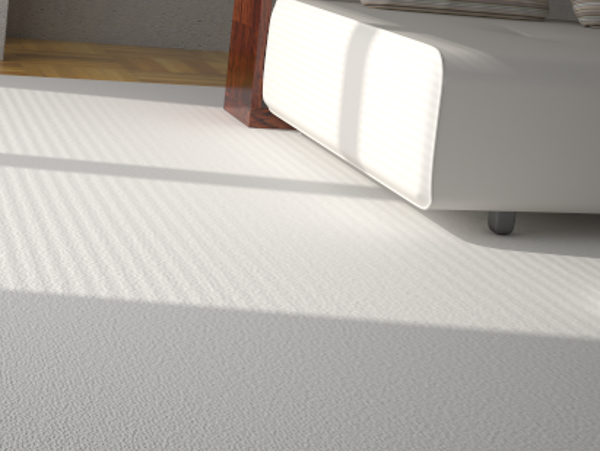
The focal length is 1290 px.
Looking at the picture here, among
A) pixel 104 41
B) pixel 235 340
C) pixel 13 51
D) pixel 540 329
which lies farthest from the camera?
pixel 104 41

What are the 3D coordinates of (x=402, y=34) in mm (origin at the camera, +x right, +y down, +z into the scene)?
(301, -557, 3763)

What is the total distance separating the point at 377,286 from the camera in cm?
308

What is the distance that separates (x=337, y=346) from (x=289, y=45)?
7.01ft

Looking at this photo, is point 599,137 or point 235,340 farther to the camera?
point 599,137

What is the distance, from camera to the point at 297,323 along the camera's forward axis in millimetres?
2761

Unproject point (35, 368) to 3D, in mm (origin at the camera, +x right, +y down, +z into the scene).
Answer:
(-466, 247, 2370)

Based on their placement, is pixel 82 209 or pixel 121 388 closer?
pixel 121 388

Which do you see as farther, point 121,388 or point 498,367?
point 498,367

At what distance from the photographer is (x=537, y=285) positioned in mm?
3228

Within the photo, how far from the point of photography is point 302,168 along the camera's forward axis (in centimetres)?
432

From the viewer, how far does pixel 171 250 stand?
3199 mm

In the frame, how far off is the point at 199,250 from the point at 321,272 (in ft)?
1.02

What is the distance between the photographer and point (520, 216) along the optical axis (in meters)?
3.95

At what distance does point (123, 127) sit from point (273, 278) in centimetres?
181

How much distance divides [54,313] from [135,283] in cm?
28

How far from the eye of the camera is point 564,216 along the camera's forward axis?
4.01 meters

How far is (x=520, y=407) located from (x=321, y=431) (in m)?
0.41

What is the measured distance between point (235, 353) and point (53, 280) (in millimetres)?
537

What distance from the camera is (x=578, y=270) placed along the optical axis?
11.2 feet

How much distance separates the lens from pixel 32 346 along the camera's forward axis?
2.47m

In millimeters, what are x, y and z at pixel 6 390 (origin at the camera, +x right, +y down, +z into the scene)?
(-493, 271, 2263)

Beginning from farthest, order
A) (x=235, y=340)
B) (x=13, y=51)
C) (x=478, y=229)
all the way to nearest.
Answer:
(x=13, y=51) > (x=478, y=229) > (x=235, y=340)
